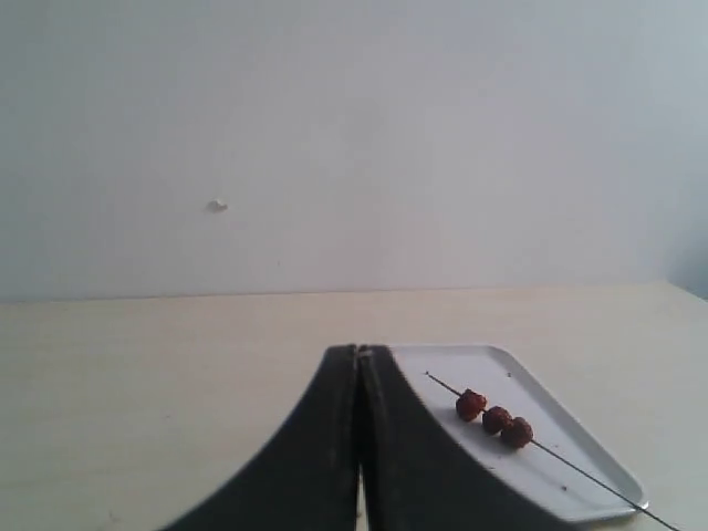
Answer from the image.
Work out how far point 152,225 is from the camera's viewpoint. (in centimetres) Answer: Estimated at 65.3 cm.
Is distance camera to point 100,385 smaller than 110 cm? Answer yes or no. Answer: yes
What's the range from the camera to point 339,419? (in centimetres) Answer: Close to 8.5 cm.
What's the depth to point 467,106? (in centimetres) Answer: 74.3 cm or so.
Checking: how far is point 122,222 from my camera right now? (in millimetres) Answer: Approximately 640 mm.
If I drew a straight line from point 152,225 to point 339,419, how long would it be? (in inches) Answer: Around 24.3 in, point to point.
